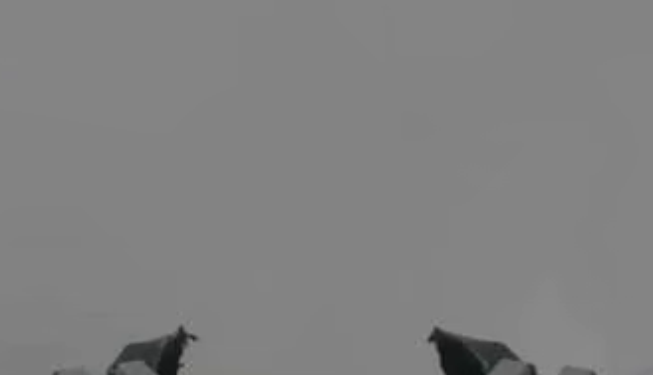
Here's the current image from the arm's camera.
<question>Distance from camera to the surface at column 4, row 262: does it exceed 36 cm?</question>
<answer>Yes.</answer>
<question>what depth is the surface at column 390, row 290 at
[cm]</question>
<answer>62.0 cm.</answer>
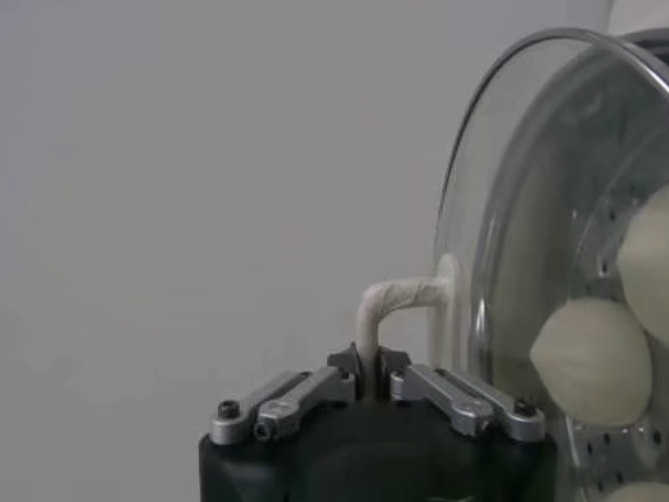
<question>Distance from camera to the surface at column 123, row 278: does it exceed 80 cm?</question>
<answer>No.</answer>
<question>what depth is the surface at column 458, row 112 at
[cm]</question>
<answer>51.8 cm.</answer>
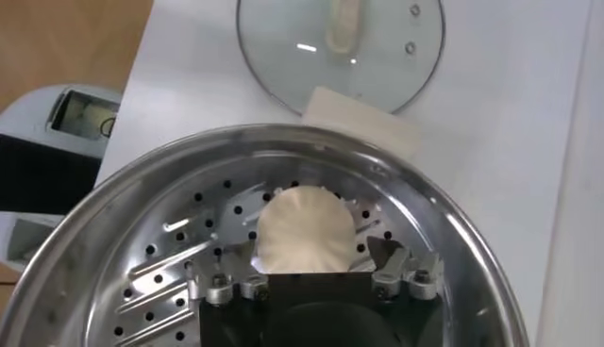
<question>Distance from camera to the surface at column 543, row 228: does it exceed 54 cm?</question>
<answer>No.</answer>
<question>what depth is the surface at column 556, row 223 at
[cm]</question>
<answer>40.8 cm.</answer>
